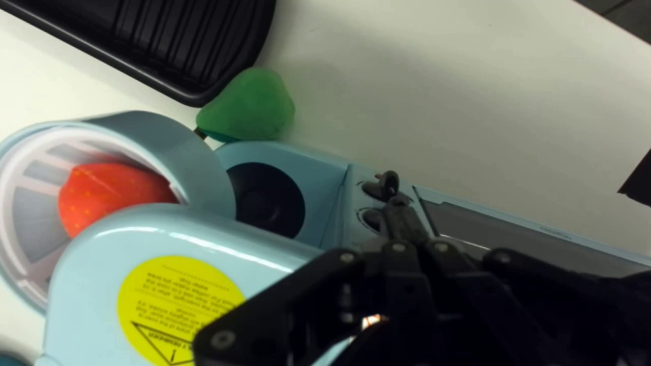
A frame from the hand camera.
[request] Depth estimate for the spot at x=144, y=146, please. A rough figure will do. Don't use digits.
[reply] seventeen centimetres
[request] Out of the spot at x=348, y=19 and the spot at x=135, y=173, which one is the farther away?
[reply] the spot at x=348, y=19
[request] Distance from the spot at x=289, y=128 to the spot at x=135, y=173? A rough figure will do. Don't use digits.
[reply] eighteen centimetres
